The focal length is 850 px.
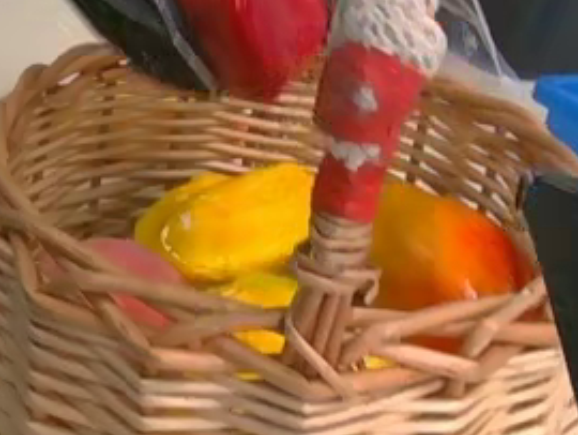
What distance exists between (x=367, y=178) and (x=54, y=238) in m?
0.079

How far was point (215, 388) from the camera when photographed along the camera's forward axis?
0.189 m

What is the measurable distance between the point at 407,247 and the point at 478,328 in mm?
100

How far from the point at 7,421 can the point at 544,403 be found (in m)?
0.140

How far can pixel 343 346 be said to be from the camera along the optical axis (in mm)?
186

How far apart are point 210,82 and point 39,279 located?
0.095 m

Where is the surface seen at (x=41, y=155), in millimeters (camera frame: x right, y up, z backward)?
(-87, 22, -289)

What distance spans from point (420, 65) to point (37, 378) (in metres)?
0.118

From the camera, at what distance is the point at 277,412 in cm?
18.7

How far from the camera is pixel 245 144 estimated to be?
36.8 cm

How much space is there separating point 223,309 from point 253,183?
0.499ft

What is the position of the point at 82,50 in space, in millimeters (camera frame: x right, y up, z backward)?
(-72, 59, -286)

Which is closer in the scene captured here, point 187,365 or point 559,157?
point 187,365

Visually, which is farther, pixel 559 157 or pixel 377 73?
pixel 559 157

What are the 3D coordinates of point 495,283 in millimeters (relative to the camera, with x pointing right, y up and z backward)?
(66, -21, -287)

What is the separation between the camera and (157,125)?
0.339 metres

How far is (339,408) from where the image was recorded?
188mm

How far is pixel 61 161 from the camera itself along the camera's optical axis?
30.6 cm

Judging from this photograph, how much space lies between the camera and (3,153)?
226 mm

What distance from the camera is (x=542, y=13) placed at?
2.302 feet
